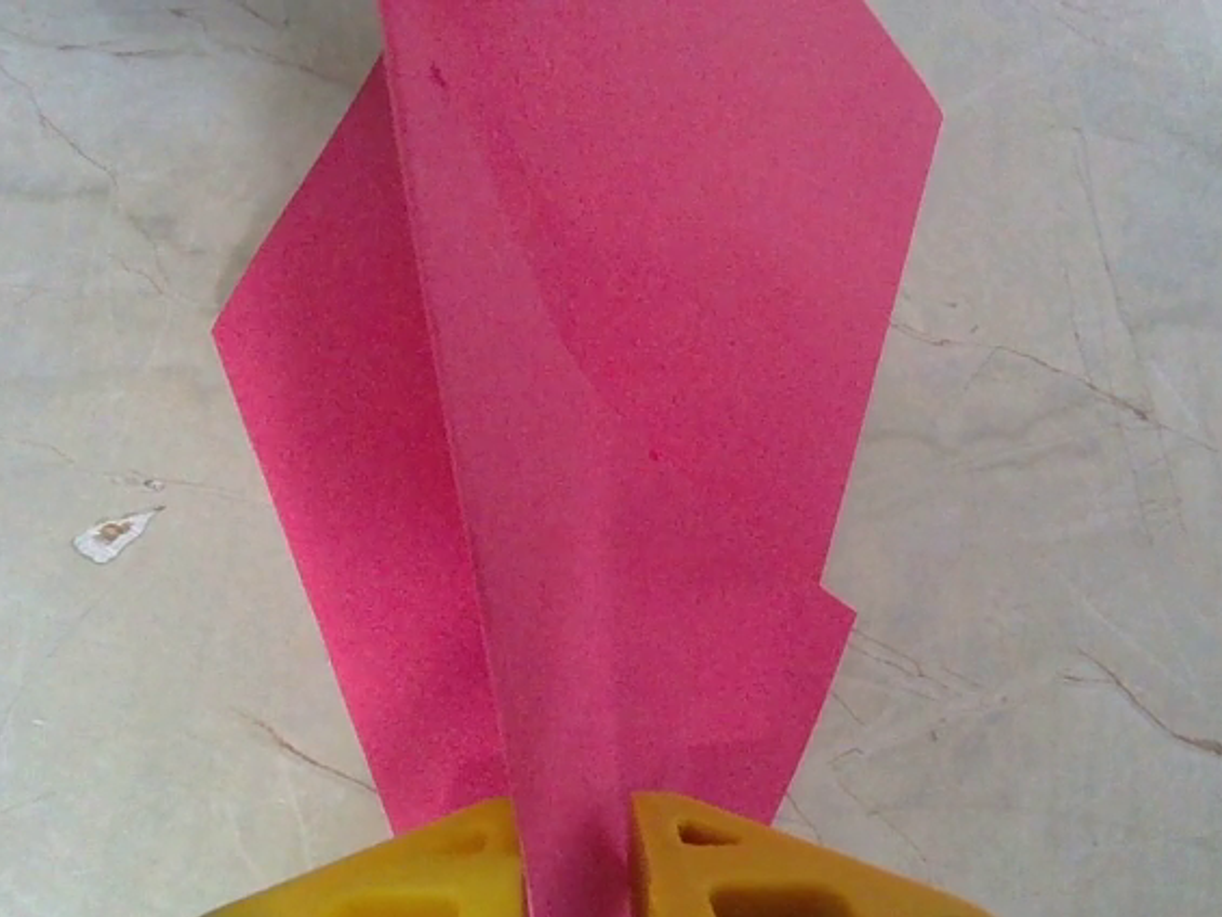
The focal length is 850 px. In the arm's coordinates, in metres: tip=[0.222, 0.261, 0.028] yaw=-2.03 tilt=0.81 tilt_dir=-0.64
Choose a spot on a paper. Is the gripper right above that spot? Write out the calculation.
Paper: at (662, 195)
Spot straight below the gripper: (583, 842)
Error right in the picture ≈ 0.016 m
Error up in the picture ≈ 0.096 m
Picture right, in the arm's axes = (cos(yaw), sin(yaw)) = (cos(-2.03), sin(-2.03)) = (-0.443, -0.896)
Picture up, in the arm's axes = (-sin(yaw), cos(yaw)) = (0.896, -0.443)
Move = error right · picture right + error up · picture up = 0.016 · (-0.443, -0.896) + 0.096 · (0.896, -0.443) = (0.079, -0.057) m
Target = tip + move = (0.222, 0.261) + (0.079, -0.057) = (0.301, 0.204) m
Length of the move = √(0.079² + (-0.057)²) = 0.097 m
Lined up (within 0.02 m)? 0.097 ≥ 0.02, so no
